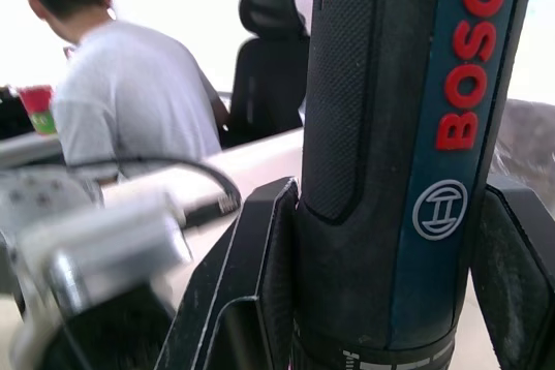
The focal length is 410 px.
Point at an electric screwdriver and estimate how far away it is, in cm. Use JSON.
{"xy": [419, 10], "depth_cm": 5.6}
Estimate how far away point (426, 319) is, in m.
0.076
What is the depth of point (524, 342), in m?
0.064
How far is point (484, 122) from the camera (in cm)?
6.4
